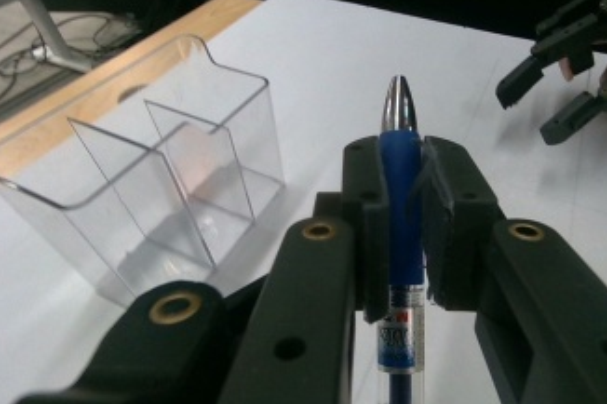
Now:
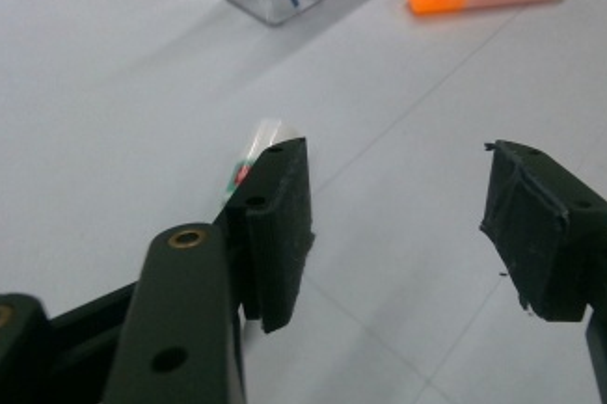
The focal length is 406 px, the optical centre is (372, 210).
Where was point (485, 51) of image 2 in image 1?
hidden
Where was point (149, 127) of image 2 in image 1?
out of view
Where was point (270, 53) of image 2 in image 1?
hidden
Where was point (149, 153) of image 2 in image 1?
out of view
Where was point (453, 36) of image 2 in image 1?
hidden
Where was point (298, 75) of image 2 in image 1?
hidden
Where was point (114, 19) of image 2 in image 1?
out of view
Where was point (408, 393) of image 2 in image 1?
out of view
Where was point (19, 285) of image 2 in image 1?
out of view
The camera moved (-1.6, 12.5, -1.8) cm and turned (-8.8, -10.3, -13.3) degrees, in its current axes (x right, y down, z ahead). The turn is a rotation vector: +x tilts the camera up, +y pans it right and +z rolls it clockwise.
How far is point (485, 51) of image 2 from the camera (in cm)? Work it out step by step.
Match in image 1: hidden, so can't triangulate
Estimated depth: about 25.9 cm
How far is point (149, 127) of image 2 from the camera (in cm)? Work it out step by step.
Match in image 1: out of view, so can't triangulate
Estimated depth: about 21.8 cm
